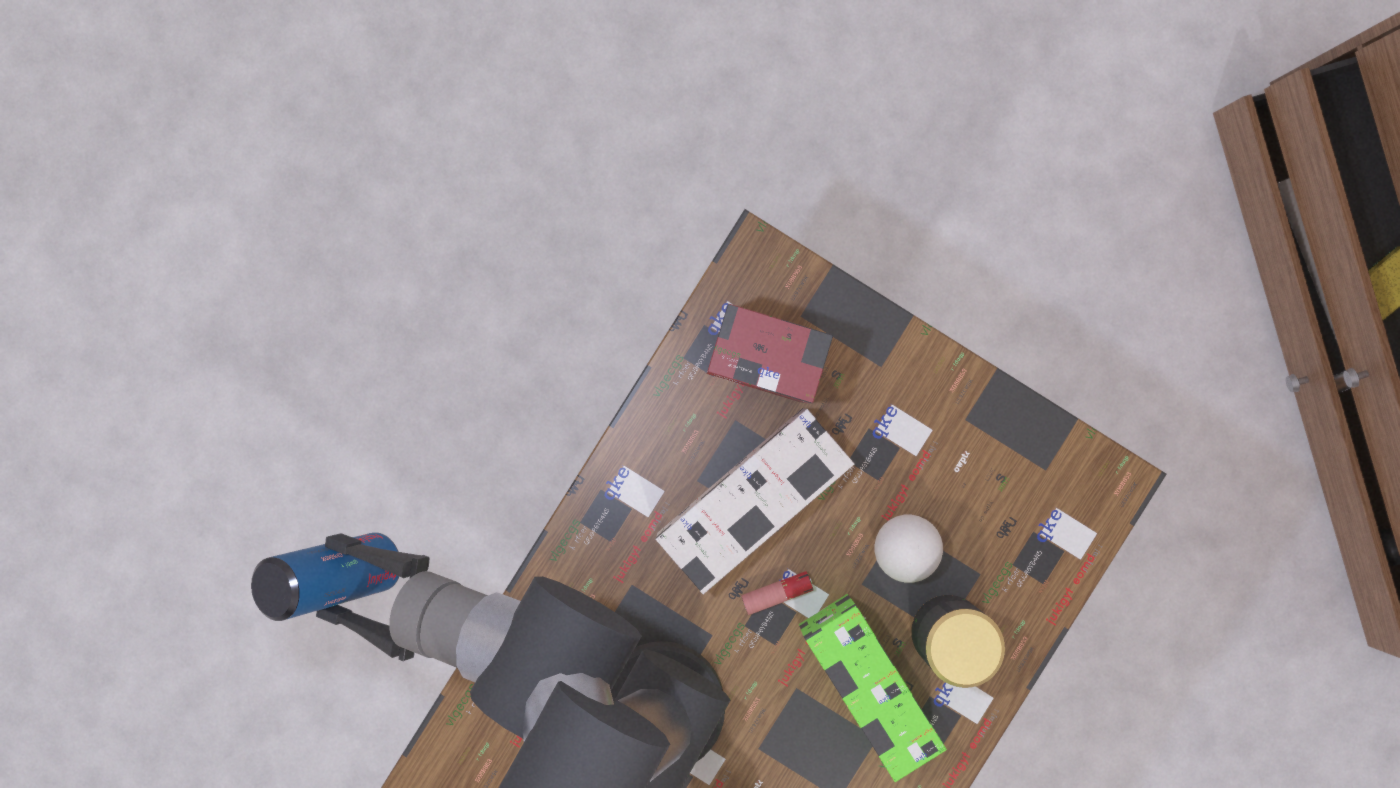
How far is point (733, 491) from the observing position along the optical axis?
148.4 centimetres

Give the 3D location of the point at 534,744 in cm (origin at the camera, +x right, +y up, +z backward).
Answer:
(-12.1, -25.6, -112.7)

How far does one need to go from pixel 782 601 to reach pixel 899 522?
5.62 inches

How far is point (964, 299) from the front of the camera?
93.39 inches

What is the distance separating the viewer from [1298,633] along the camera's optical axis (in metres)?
2.372

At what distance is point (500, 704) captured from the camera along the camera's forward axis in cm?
116.8

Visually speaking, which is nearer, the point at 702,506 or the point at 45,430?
the point at 702,506

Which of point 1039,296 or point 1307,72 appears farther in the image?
point 1039,296

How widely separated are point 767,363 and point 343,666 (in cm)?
123.9

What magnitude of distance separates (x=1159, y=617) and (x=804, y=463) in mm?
1110

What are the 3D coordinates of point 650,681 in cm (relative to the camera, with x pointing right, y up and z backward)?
(-4.6, -26.5, -142.3)

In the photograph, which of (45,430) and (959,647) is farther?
(45,430)

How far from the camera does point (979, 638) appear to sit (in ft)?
4.744

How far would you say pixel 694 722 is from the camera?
1420 millimetres

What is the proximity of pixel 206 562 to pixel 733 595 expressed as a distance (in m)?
1.138

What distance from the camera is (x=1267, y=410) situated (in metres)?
2.372

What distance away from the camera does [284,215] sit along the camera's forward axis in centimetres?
237.2
